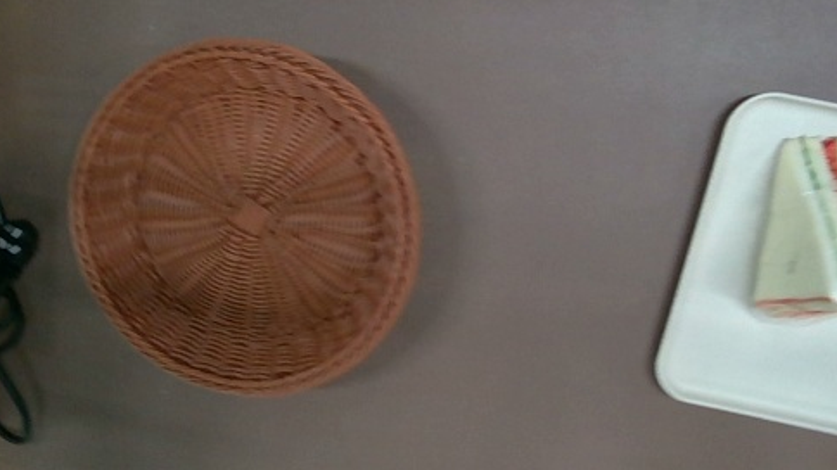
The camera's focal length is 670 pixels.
(1) Not the length, the width: how wide is the basket located at <244, 222>?
1: 291 millimetres
2: 146 millimetres
Solution: 1
(2) What's the camera depth reading for the basket located at <244, 222>?
1: 577 millimetres
2: 1106 millimetres
Solution: 1
